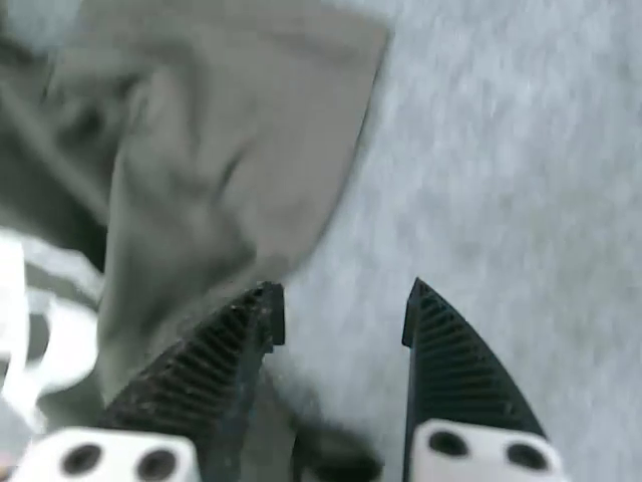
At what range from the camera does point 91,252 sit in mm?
225

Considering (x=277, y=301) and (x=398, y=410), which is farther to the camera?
(x=398, y=410)

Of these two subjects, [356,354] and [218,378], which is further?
[356,354]

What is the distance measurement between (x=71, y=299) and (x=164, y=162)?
8.7 cm

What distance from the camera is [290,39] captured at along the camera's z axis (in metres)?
0.194

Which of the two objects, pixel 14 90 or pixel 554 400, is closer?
pixel 14 90

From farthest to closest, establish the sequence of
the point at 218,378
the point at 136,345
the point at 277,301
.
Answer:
the point at 136,345, the point at 277,301, the point at 218,378

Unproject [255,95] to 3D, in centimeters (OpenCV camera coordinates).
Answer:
(-2.6, -6.2, 20.1)

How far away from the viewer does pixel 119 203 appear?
0.702ft

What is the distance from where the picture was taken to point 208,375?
9.6 centimetres

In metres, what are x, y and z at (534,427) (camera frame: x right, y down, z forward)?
(0.039, 0.034, 0.082)

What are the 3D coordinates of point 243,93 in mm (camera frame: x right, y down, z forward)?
(-32, -62, 200)

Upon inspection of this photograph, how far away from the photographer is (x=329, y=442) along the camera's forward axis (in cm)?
25.6

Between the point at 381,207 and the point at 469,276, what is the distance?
0.060m

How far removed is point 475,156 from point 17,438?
0.947 feet

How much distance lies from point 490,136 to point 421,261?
6.7 centimetres

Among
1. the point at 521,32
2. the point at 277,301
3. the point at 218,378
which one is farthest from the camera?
the point at 521,32

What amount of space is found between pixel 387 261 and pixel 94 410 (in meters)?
0.178

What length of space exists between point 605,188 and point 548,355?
9.4 cm

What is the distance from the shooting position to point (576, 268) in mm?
233

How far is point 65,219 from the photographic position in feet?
0.719

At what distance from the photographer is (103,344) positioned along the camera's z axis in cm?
23.4

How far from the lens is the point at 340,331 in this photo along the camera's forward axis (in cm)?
24.1
